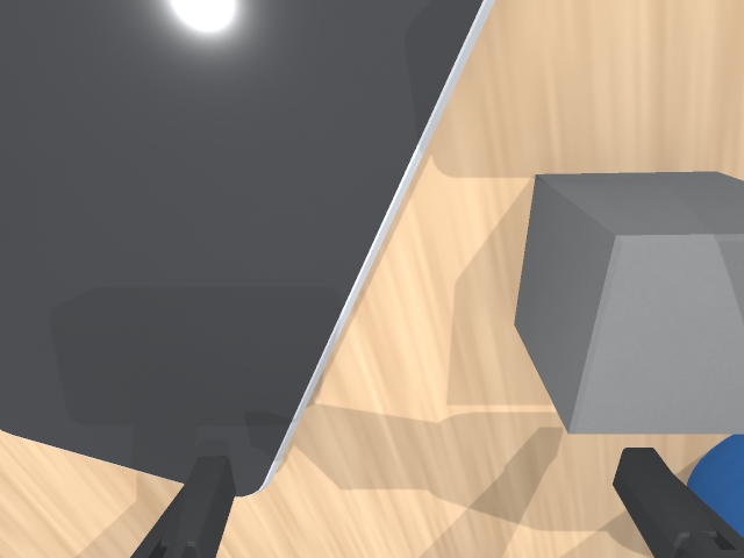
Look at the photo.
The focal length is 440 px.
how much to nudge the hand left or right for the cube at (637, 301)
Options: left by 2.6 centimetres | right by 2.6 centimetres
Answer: right by 2.6 centimetres
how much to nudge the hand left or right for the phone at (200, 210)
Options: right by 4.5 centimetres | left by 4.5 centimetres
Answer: left by 4.5 centimetres
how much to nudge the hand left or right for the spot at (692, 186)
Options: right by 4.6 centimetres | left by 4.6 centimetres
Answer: right by 4.6 centimetres
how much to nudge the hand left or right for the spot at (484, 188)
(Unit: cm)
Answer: right by 1.2 centimetres
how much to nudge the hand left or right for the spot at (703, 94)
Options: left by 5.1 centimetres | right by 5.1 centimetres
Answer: right by 5.1 centimetres
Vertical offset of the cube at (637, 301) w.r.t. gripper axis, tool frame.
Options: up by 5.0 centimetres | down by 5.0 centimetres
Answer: up by 5.0 centimetres
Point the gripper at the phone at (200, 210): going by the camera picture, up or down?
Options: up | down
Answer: up
